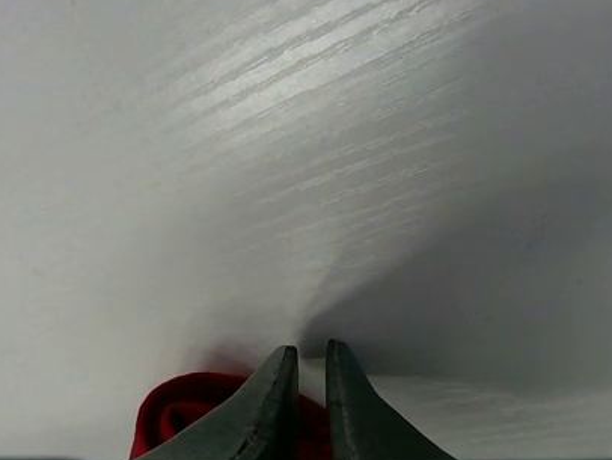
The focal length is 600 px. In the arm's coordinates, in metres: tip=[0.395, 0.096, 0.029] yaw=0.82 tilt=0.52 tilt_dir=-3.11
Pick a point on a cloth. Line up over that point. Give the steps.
Cloth: pixel (187, 397)
Spot straight below the gripper: (315, 353)
Offset right in the image ≈ -0.029 m
Offset up in the image ≈ -0.011 m
Image right, in the arm's axes = (cos(yaw), sin(yaw)) = (cos(0.82), sin(0.82)) = (0.682, 0.731)
Image up, in the arm's axes = (-sin(yaw), cos(yaw)) = (-0.731, 0.682)
Move = offset right · image right + offset up · image up = -0.029 · (0.682, 0.731) + (-0.011) · (-0.731, 0.682) = (-0.012, -0.029) m
New position = tip + move = (0.395, 0.096) + (-0.012, -0.029) = (0.383, 0.067) m
Length of the move = √((-0.012)² + (-0.029)²) = 0.031 m
Lined up to begin with (within 0.02 m)? 0.031 ≥ 0.02, so no
